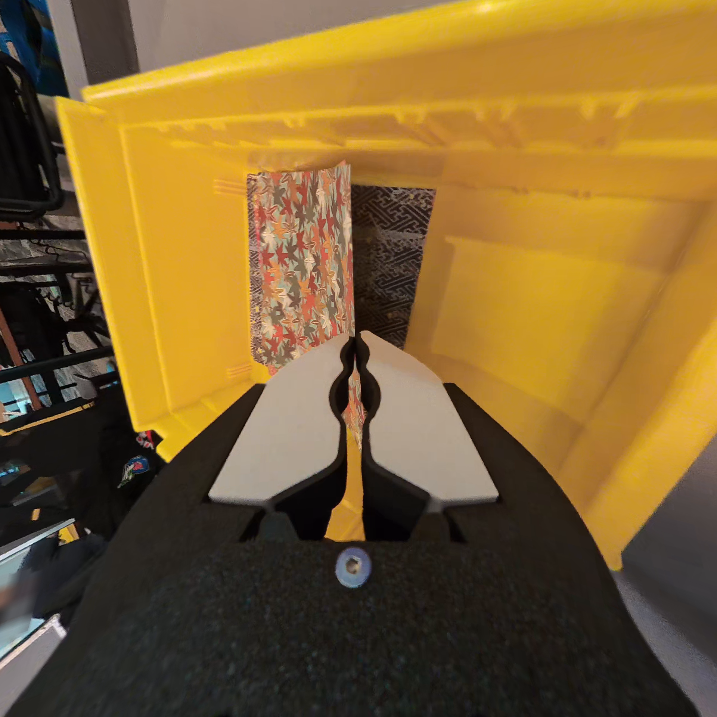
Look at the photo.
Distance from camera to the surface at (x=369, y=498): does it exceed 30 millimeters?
yes
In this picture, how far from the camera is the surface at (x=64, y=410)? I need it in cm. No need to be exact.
approx. 119 centimeters
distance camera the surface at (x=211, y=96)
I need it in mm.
approx. 103 millimeters
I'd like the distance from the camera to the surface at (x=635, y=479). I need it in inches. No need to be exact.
approx. 4 inches
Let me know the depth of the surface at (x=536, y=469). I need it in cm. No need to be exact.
approx. 7 centimeters
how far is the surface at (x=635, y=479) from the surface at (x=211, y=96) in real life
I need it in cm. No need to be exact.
approx. 20 centimeters
